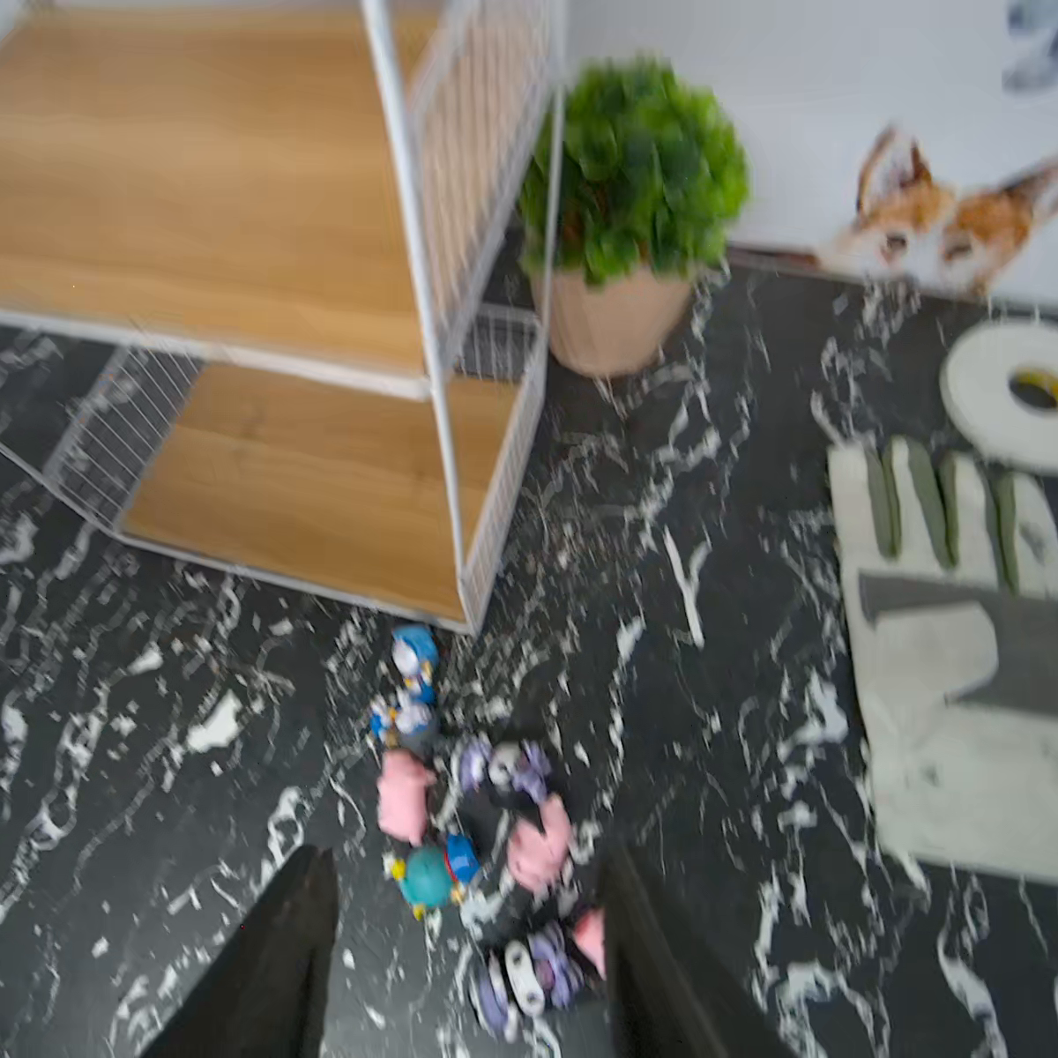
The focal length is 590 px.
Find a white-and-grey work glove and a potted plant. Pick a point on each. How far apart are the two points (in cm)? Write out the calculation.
White-and-grey work glove: pixel (996, 791), depth ~ 34.8 cm
Potted plant: pixel (655, 163), depth ~ 33.1 cm
Gap across the image ~ 39.3 cm
Depth gap = 34.8 - 33.1 = 1.7 cm
Total distance = sqrt(gap across the image**2 + depth gap**2) = sqrt(39.3**2 + 1.7**2) = 39.3 cm
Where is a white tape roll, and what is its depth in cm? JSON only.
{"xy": [1037, 391], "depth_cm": 44.9}
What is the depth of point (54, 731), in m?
0.418
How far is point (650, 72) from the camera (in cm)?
34.3
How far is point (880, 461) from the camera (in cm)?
43.4
